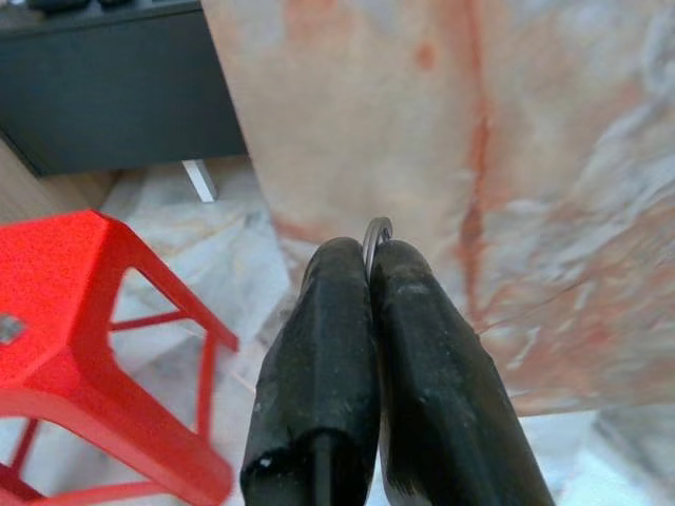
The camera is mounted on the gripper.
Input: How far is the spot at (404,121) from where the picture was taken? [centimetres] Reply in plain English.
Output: Measured from the camera, the spot at (404,121) is 23.7 centimeters away.
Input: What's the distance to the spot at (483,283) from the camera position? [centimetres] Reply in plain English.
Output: The spot at (483,283) appears at a camera distance of 32.4 centimeters.
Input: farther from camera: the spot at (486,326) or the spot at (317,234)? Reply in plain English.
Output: Out of the spot at (486,326) and the spot at (317,234), the one further from the camera is the spot at (486,326).
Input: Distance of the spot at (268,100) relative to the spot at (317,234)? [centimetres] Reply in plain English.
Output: A straight line from the spot at (317,234) to the spot at (268,100) would be 9.7 centimeters long.
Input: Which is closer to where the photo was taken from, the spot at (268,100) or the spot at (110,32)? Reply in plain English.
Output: Of the spot at (268,100) and the spot at (110,32), the camera is closer to the spot at (268,100).
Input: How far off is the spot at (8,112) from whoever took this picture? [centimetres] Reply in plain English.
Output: In camera coordinates, the spot at (8,112) has a depth of 93.1 centimeters.
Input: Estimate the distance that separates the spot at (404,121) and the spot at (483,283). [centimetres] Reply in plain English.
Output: Taking depth into account, the spot at (404,121) and the spot at (483,283) are 15.1 centimeters apart.
